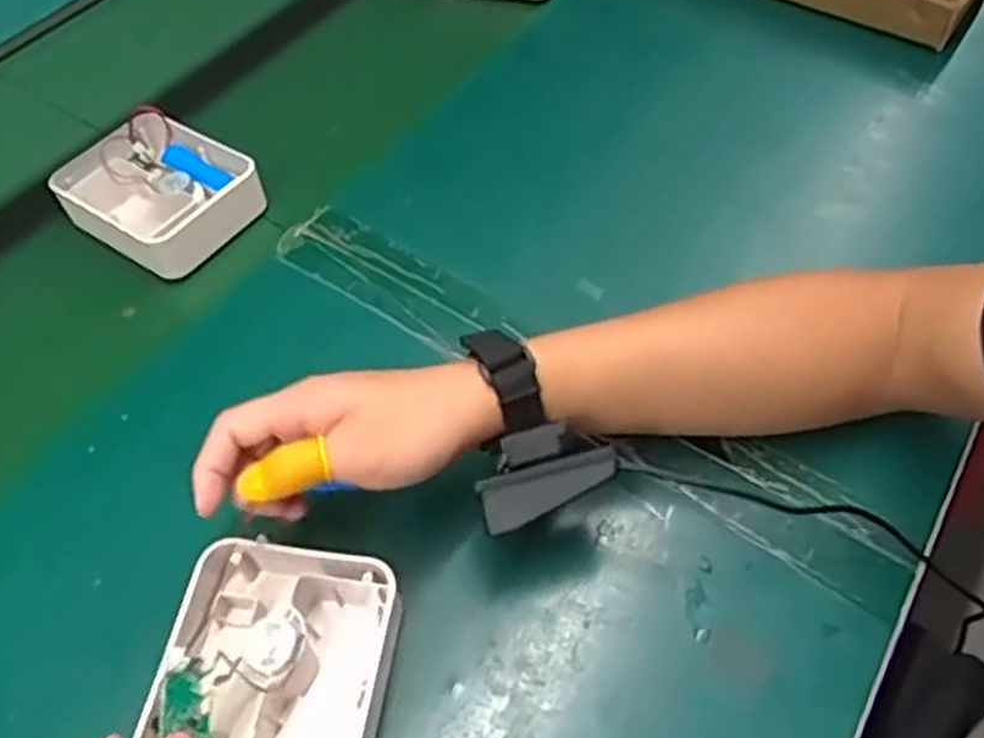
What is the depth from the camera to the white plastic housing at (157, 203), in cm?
64.2
